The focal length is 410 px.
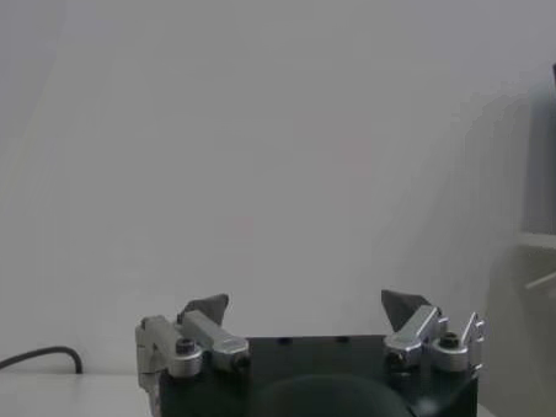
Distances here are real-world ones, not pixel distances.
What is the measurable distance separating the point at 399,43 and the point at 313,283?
38.7cm

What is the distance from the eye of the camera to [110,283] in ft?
1.75

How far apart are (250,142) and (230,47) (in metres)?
0.13

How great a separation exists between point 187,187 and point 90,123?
0.15 metres

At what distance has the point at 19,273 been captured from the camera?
1.690 ft

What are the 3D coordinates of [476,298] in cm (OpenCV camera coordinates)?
(31.7, 14.3, 62.8)

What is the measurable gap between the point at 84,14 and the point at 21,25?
0.08 meters

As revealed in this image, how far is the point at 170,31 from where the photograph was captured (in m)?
0.56

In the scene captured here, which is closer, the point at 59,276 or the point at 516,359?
the point at 59,276

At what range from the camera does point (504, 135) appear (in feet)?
2.12

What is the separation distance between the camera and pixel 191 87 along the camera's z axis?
1.834 ft

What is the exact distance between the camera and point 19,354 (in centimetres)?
51.1

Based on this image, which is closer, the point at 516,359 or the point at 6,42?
the point at 6,42

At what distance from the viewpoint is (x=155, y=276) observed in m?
0.54

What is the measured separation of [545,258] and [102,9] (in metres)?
0.74

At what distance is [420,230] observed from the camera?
616mm

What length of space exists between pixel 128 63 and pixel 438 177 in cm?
47.7

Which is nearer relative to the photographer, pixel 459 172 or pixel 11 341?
pixel 11 341

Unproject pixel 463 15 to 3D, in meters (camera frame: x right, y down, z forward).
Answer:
(0.297, -0.310, 0.638)

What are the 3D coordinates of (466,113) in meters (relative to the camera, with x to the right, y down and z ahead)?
(0.302, -0.151, 0.635)

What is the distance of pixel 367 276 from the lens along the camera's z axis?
59.8cm
